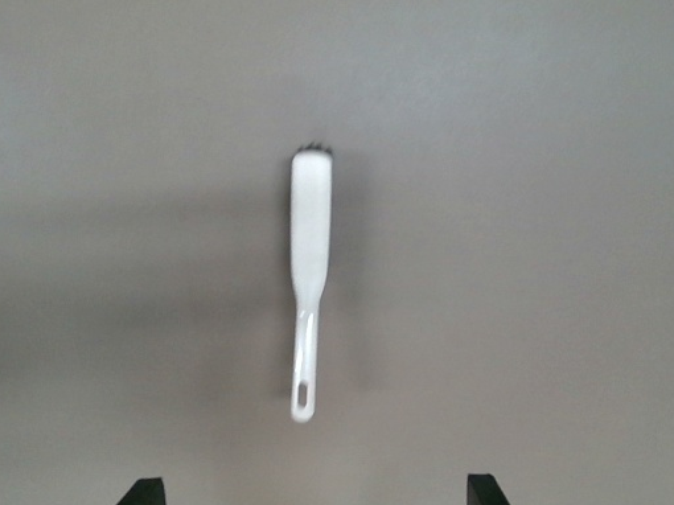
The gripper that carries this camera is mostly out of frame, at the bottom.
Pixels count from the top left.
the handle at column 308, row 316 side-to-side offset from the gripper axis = Left 30 mm
